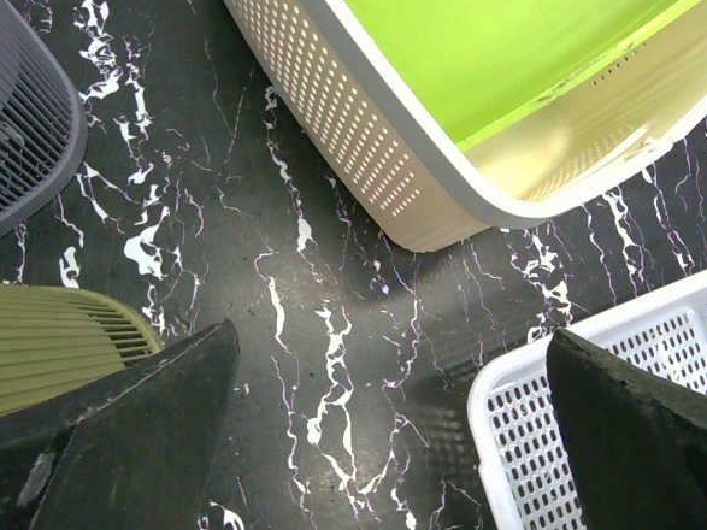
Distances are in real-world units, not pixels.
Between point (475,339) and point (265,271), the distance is 19.4 cm.
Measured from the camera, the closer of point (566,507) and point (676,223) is point (566,507).
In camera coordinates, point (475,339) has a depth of 46.4 cm.
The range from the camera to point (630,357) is 48.7 cm.
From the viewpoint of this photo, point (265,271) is 43.8 cm away.
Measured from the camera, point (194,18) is 46.2 cm away.
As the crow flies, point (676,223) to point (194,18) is 51.6 cm.
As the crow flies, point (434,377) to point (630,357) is 20.4 cm.
